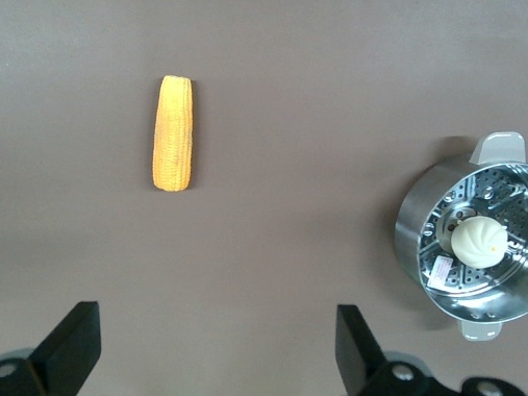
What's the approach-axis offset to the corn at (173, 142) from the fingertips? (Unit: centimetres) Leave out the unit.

37.1

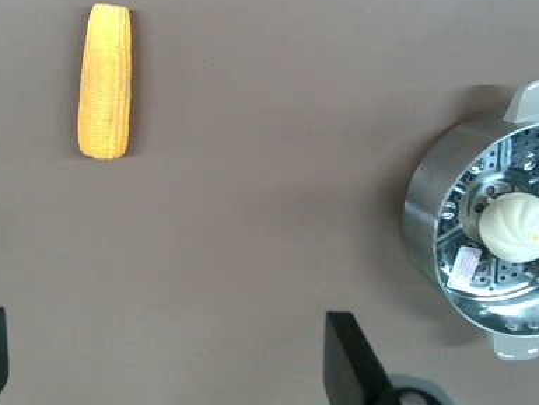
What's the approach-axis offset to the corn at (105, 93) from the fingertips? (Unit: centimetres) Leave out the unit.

37.1

